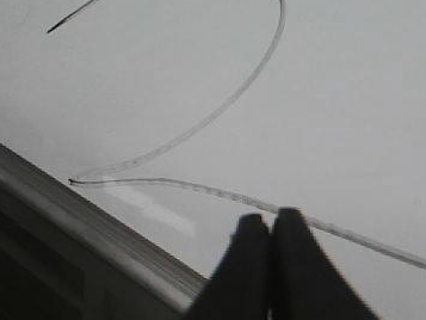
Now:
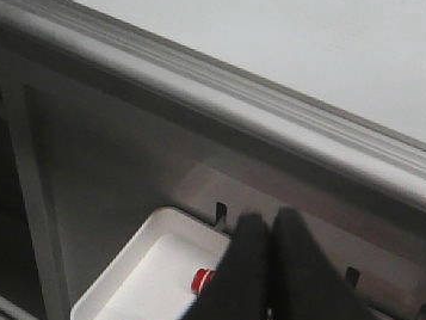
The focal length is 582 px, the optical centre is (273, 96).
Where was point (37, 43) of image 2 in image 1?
[133, 284]
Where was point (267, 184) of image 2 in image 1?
out of view
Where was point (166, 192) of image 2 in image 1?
out of view
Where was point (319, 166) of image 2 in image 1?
out of view
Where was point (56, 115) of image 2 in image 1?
[126, 319]
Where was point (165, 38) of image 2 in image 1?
hidden
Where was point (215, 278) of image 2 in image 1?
on the gripper
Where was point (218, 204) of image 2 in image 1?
out of view
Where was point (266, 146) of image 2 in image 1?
out of view
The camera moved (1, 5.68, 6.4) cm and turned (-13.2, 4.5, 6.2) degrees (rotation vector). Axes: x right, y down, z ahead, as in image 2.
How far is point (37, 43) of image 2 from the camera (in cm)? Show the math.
Match in image 1: (133, 284)
Lens distortion: small
Corrected for the turn = (133, 284) rotated by (13.2, -4.5, -6.2) degrees = (105, 162)
Disparity in y = 162 - 43 = 119 px
Pixels from centre = 162 - 96 = 66 px
Depth = (focal length · move down - pixels from centre · move ahead) / disparity = (582 · 5.68 - 66 · 6.4) / 119 = (3305.76 - 422.4) / 119 = 2883.36 / 119 = 24.2 cm
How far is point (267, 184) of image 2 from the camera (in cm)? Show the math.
Match in image 1: out of view, so can't triangulate
Depth by eye ≈ 25.5 cm
